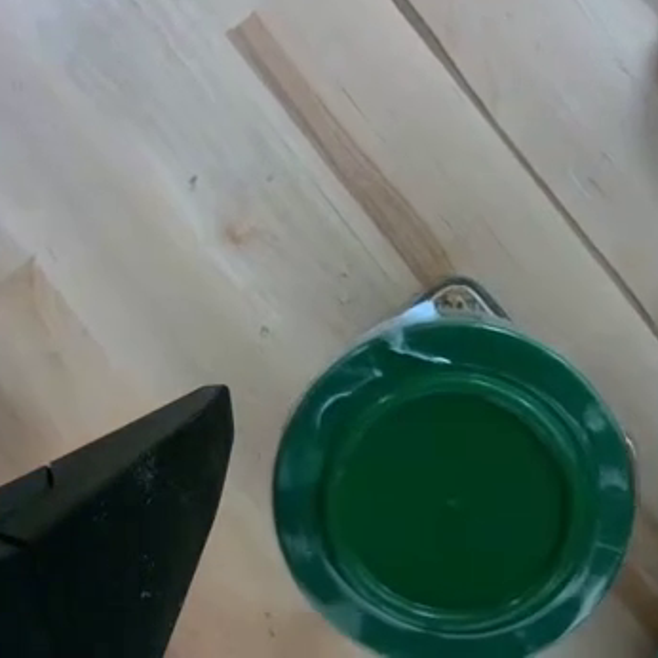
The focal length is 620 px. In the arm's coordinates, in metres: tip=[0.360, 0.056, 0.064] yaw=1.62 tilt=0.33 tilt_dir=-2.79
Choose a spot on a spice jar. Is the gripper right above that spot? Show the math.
Spice jar: pixel (453, 485)
Going straight down, the gripper lands at: (469, 417)
Error right in the picture ~ -0.002 m
Error up in the picture ~ -0.001 m
Picture right, in the arm's axes = (cos(yaw), sin(yaw)) = (cos(1.62), sin(1.62)) = (-0.049, 0.999)
Picture up, in the arm's axes = (-sin(yaw), cos(yaw)) = (-0.999, -0.049)
Move = error right * picture right + error up * picture up = -0.002 * (-0.049, 0.999) + (-0.001) * (-0.999, -0.049) = (0.001, -0.002) m
Goal = tip + move = (0.360, 0.056) + (0.001, -0.002) = (0.361, 0.054) m
Distance to move = sqrt(0.001**2 + (-0.002)**2) = 0.002 m
Lined up (within 0.02 m)? 0.002 < 0.02, so yes
